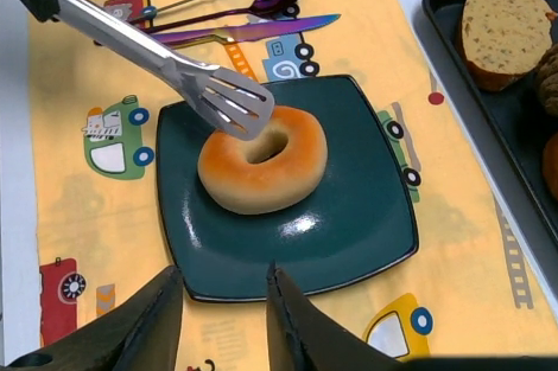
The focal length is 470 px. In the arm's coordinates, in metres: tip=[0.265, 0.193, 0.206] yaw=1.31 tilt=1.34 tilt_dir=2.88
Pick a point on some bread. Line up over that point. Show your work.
Bread: at (506, 24)
Going straight down, the gripper lands at: (236, 370)
Error right in the picture ≈ 0.237 m
Error up in the picture ≈ 0.294 m
Picture right, in the arm's axes = (cos(yaw), sin(yaw)) = (cos(1.31), sin(1.31)) = (0.258, 0.966)
Picture up, in the arm's axes = (-sin(yaw), cos(yaw)) = (-0.966, 0.258)
Move = error right * picture right + error up * picture up = 0.237 * (0.258, 0.966) + 0.294 * (-0.966, 0.258) = (-0.223, 0.305) m
New position = tip + move = (0.265, 0.193) + (-0.223, 0.305) = (0.042, 0.498) m
Length of the move = sqrt((-0.223)^2 + 0.305^2) = 0.378 m
Lined up before the move (within 0.02 m)? 0.378 >= 0.02, so no
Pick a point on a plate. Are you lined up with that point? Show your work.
Plate: at (353, 230)
Going straight down, the gripper lands at: (236, 370)
Error right in the picture ≈ 0.083 m
Error up in the picture ≈ 0.095 m
Picture right, in the arm's axes = (cos(yaw), sin(yaw)) = (cos(1.31), sin(1.31)) = (0.258, 0.966)
Picture up, in the arm's axes = (-sin(yaw), cos(yaw)) = (-0.966, 0.258)
Move = error right * picture right + error up * picture up = 0.083 * (0.258, 0.966) + 0.095 * (-0.966, 0.258) = (-0.070, 0.105) m
New position = tip + move = (0.265, 0.193) + (-0.070, 0.105) = (0.195, 0.298) m
Length of the move = sqrt((-0.070)^2 + 0.105^2) = 0.126 m
Lined up (within 0.02 m)? 0.126 >= 0.02, so no
